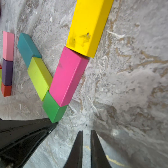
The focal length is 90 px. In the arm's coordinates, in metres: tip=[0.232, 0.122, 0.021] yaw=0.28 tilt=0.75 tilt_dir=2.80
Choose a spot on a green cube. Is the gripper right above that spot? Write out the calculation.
Green cube: at (53, 107)
Spot straight below the gripper: (94, 131)
Gap right in the image ≈ -0.052 m
Gap up in the image ≈ 0.018 m
Image right, in the arm's axes = (cos(yaw), sin(yaw)) = (cos(0.28), sin(0.28)) = (0.961, 0.276)
Image up, in the arm's axes = (-sin(yaw), cos(yaw)) = (-0.276, 0.961)
Move = gap right × image right + gap up × image up = -0.052 × (0.961, 0.276) + 0.018 × (-0.276, 0.961) = (-0.055, 0.003) m
Target = tip + move = (0.232, 0.122) + (-0.055, 0.003) = (0.177, 0.125) m
Length of the move = √((-0.055)² + 0.003²) = 0.055 m
Lined up (within 0.02 m)? 0.055 ≥ 0.02, so no
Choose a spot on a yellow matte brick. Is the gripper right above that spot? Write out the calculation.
Yellow matte brick: at (88, 26)
Spot straight below the gripper: (94, 131)
Gap right in the image ≈ 0.002 m
Gap up in the image ≈ 0.098 m
Image right, in the arm's axes = (cos(yaw), sin(yaw)) = (cos(0.28), sin(0.28)) = (0.961, 0.276)
Image up, in the arm's axes = (-sin(yaw), cos(yaw)) = (-0.276, 0.961)
Move = gap right × image right + gap up × image up = 0.002 × (0.961, 0.276) + 0.098 × (-0.276, 0.961) = (-0.025, 0.095) m
Target = tip + move = (0.232, 0.122) + (-0.025, 0.095) = (0.207, 0.217) m
Length of the move = √((-0.025)² + 0.095²) = 0.098 m
Lined up (within 0.02 m)? 0.098 ≥ 0.02, so no
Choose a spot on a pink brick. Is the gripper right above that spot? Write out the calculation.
Pink brick: at (8, 45)
Spot straight below the gripper: (94, 131)
Gap right in the image ≈ -0.229 m
Gap up in the image ≈ 0.123 m
Image right, in the arm's axes = (cos(yaw), sin(yaw)) = (cos(0.28), sin(0.28)) = (0.961, 0.276)
Image up, in the arm's axes = (-sin(yaw), cos(yaw)) = (-0.276, 0.961)
Move = gap right × image right + gap up × image up = -0.229 × (0.961, 0.276) + 0.123 × (-0.276, 0.961) = (-0.254, 0.055) m
Target = tip + move = (0.232, 0.122) + (-0.254, 0.055) = (-0.022, 0.177) m
Length of the move = √((-0.254)² + 0.055²) = 0.260 m
Lined up (within 0.02 m)? 0.260 ≥ 0.02, so no
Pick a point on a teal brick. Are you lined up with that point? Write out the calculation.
Teal brick: at (28, 48)
Spot straight below the gripper: (94, 131)
Gap right in the image ≈ -0.115 m
Gap up in the image ≈ 0.099 m
Image right, in the arm's axes = (cos(yaw), sin(yaw)) = (cos(0.28), sin(0.28)) = (0.961, 0.276)
Image up, in the arm's axes = (-sin(yaw), cos(yaw)) = (-0.276, 0.961)
Move = gap right × image right + gap up × image up = -0.115 × (0.961, 0.276) + 0.099 × (-0.276, 0.961) = (-0.138, 0.063) m
Target = tip + move = (0.232, 0.122) + (-0.138, 0.063) = (0.094, 0.185) m
Length of the move = √((-0.138)² + 0.063²) = 0.152 m
Lined up (within 0.02 m)? 0.152 ≥ 0.02, so no
